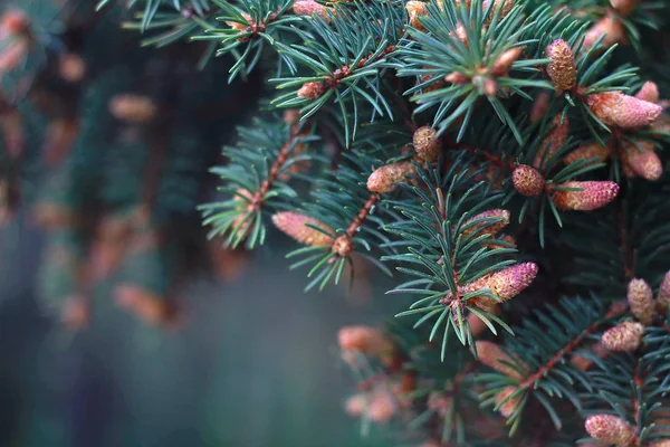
What is the real-world size of the small cone near (623, 110) at its longest? Round it.

around 1 inch

Please tell me how long the young pine cone near (501, 285) is. Round it.

around 1 inch

Compute the depth of the young pine cone near (501, 285) in camera coordinates. Round it.

around 11 inches

